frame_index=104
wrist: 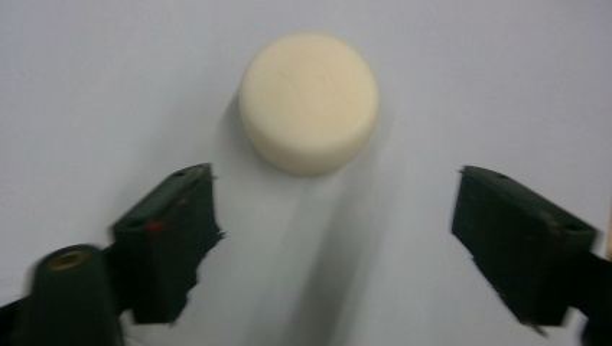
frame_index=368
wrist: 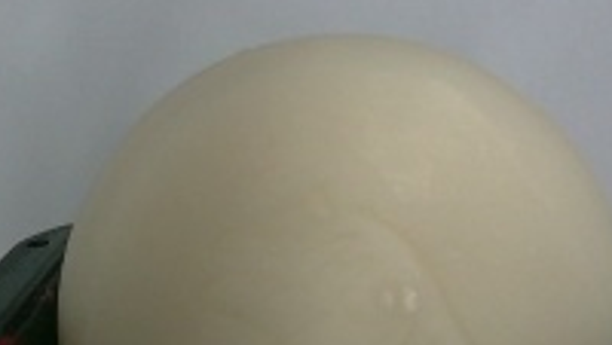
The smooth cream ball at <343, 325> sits 2.6in from the camera.
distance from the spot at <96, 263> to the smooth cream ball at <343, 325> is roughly 1.1in
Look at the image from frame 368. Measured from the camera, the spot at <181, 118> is 2.9in away.
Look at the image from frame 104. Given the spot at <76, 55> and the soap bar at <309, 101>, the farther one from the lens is the spot at <76, 55>.
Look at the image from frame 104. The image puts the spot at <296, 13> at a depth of 7.7in.
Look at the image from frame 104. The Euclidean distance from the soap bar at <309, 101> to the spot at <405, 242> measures 3.3in.
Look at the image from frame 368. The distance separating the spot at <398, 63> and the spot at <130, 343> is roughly 1.7in.
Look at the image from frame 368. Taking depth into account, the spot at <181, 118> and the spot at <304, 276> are 0.9in apart.
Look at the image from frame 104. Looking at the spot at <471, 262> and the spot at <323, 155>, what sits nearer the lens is the spot at <323, 155>.
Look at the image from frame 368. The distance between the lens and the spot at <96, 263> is 2.8in.
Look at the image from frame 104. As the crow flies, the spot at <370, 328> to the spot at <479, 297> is 2.2in.
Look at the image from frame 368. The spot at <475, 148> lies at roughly 2.8in from the camera.
